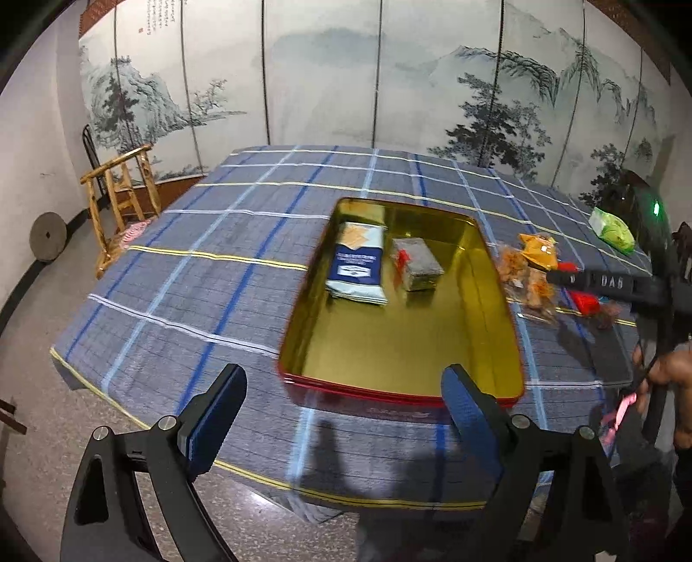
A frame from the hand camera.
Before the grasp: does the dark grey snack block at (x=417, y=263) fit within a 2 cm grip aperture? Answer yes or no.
No.

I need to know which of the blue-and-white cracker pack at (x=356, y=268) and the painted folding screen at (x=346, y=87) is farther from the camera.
The painted folding screen.

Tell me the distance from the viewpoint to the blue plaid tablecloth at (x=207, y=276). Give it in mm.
282 mm.

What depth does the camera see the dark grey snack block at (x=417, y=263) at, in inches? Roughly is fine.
10 in.

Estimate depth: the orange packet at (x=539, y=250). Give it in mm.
298 mm.

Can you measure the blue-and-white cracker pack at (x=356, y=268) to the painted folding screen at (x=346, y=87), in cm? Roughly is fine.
103 cm.

